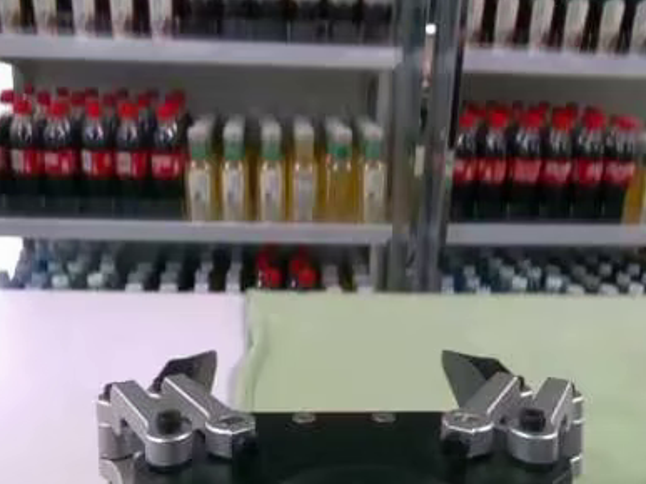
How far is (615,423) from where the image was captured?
0.435 metres

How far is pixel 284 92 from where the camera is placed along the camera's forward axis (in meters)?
1.407

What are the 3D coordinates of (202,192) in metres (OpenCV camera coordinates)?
(-0.249, -0.101, 1.125)

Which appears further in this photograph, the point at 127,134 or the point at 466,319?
the point at 127,134

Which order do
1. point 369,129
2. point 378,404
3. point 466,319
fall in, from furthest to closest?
point 369,129 → point 466,319 → point 378,404

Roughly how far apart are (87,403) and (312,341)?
0.680ft

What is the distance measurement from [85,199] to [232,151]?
32.1 centimetres

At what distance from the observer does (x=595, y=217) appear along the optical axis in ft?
4.088

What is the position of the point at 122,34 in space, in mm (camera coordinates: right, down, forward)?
(-394, -408, 1053)

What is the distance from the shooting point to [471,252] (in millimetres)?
1426

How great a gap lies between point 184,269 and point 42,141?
1.387 ft

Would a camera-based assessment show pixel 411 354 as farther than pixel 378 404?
Yes

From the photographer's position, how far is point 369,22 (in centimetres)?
111.3

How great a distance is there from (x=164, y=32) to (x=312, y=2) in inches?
11.79

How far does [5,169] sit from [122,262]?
1.094ft

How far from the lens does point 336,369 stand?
1.607ft

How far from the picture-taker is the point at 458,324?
22.94 inches

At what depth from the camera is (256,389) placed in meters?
0.453

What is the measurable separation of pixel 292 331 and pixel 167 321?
0.128 meters

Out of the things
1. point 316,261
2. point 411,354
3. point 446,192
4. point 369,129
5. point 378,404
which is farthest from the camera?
point 316,261

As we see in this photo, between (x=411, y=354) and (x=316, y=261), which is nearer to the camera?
(x=411, y=354)

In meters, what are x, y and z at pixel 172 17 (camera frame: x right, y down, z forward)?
(-0.296, -0.440, 1.056)

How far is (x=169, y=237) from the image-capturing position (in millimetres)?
1123
